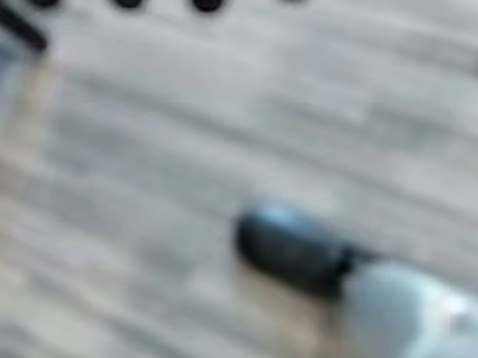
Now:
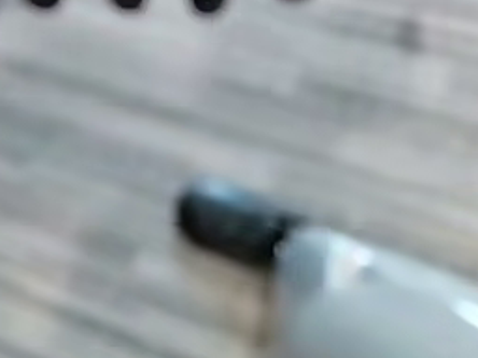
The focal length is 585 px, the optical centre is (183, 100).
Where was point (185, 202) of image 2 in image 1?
[245, 224]
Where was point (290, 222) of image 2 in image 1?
[356, 254]
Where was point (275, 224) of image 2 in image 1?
[340, 254]
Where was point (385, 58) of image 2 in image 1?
[462, 88]
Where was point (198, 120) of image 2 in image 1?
[262, 140]
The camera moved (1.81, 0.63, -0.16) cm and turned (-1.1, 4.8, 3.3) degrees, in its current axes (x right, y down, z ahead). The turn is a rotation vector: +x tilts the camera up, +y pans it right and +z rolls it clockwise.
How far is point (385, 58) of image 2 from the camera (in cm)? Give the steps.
Match in image 1: (462, 88)
Lens distortion: small
With the camera's turn undone = (462, 88) rotated by (1.1, -4.8, -3.3) degrees = (403, 63)
Shift in x = 403 − 385 = 18 px
Pixels from centre = 403 − 183 = 220 px
Depth = (focal length × move right − pixels from centre × move ahead) / shift = (585 × 1.81 − 220 × (-0.16)) / 18 = (1058.85 − (-35.2)) / 18 = 1094.05 / 18 = 60.8 cm
